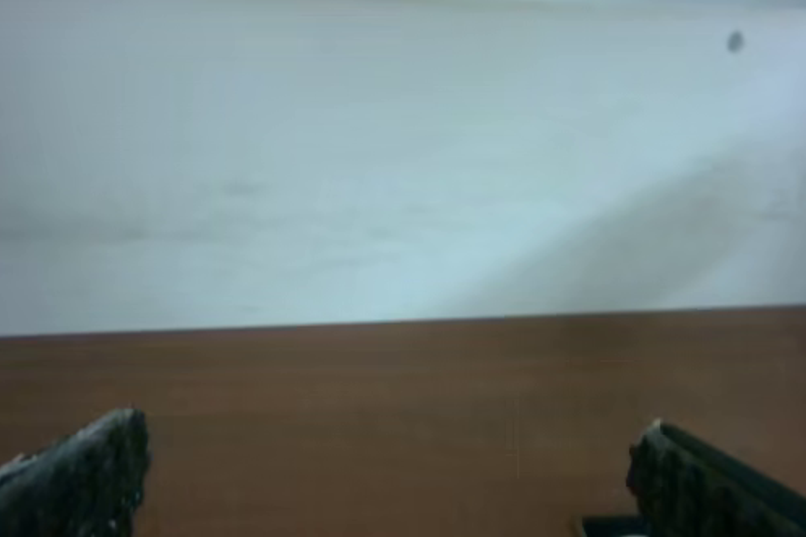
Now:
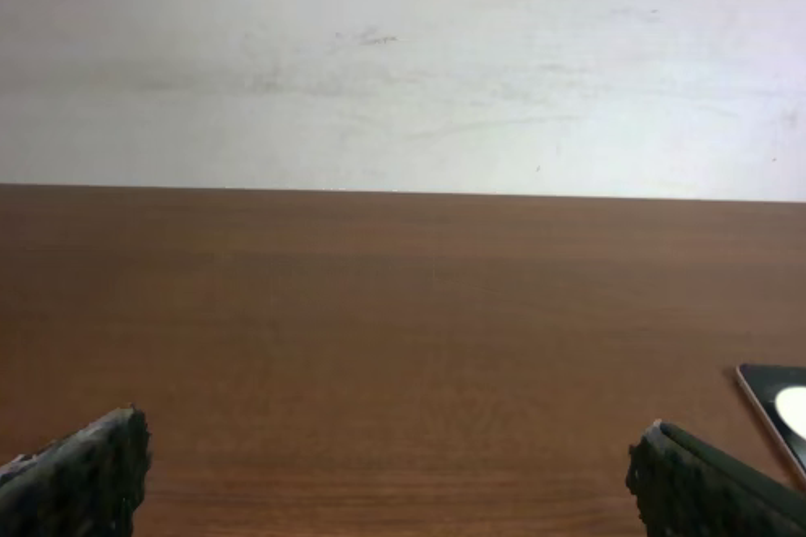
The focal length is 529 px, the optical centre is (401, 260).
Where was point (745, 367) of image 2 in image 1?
[585, 521]
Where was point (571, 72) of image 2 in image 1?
[431, 213]
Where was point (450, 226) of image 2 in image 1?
[323, 367]
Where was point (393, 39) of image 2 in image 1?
[260, 189]
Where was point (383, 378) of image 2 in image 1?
out of view
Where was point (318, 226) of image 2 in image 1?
[189, 376]
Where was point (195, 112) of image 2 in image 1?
[56, 260]
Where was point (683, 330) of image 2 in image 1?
[531, 477]
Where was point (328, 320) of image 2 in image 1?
[189, 503]
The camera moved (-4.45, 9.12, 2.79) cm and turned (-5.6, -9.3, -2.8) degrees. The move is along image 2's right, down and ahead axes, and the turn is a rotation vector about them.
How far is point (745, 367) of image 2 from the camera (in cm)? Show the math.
Same point in image 1: (585, 521)
Lens distortion: small
With the camera's turn undone = (585, 521) rotated by (5.6, 9.3, 2.8) degrees = (664, 486)
Disparity in y = 486 - 367 = 119 px
Pixels from centre = 486 - 260 = 226 px
Depth = (focal length * move down - pixels from centre * move ahead) / disparity = (529 * 9.12 - 226 * 2.79) / 119 = (4824.48 - 630.54) / 119 = 4193.94 / 119 = 35.2 cm
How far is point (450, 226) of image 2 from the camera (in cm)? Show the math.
Same point in image 1: (323, 367)
Lens distortion: small
With the camera's turn undone = (323, 367) rotated by (5.6, 9.3, 2.8) degrees = (406, 311)
Disparity in y = 311 - 226 = 85 px
Pixels from centre = 311 - 260 = 51 px
Depth = (focal length * move down - pixels from centre * move ahead) / disparity = (529 * 9.12 - 51 * 2.79) / 85 = (4824.48 - 142.29) / 85 = 4682.19 / 85 = 55.1 cm
